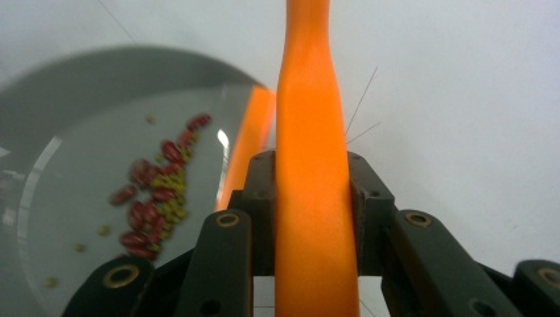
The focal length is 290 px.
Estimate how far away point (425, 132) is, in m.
0.175
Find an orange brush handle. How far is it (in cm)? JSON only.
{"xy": [316, 274], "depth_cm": 7.4}
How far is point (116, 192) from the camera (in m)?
0.169
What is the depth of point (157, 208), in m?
0.164
